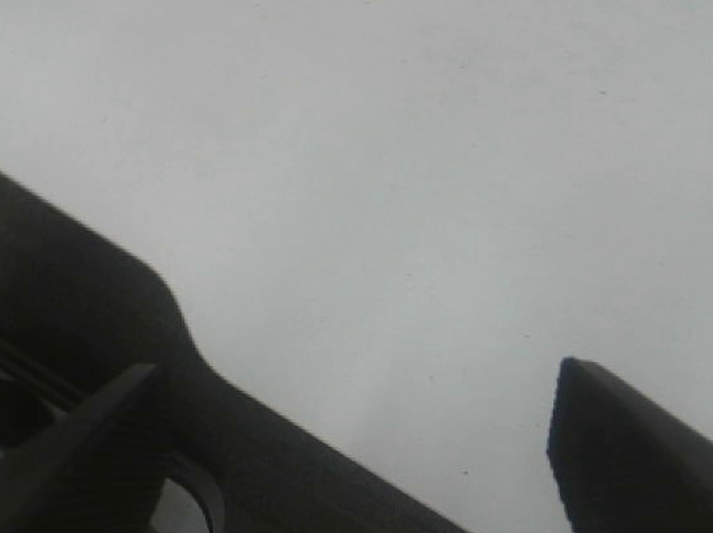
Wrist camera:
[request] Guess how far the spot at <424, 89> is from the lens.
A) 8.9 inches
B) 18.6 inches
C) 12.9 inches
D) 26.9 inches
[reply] C
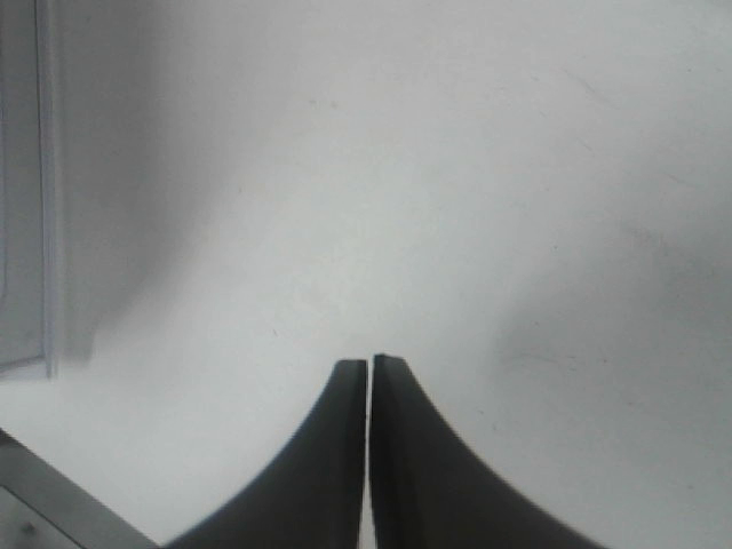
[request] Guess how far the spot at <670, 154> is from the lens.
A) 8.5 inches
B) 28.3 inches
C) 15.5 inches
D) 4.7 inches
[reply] A
